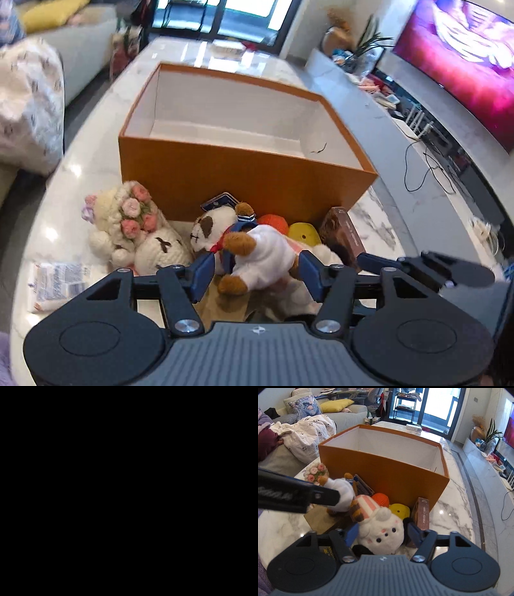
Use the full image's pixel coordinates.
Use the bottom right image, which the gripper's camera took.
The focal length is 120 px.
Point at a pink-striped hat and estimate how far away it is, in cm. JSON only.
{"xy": [367, 505], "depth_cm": 19.3}
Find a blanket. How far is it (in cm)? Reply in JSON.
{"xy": [311, 434], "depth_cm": 65.3}
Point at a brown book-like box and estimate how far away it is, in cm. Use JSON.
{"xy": [422, 513], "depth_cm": 21.4}
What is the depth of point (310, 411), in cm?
88.0
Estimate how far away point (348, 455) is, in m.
0.228
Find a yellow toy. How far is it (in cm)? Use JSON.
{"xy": [399, 511], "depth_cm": 25.7}
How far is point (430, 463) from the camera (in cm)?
39.9
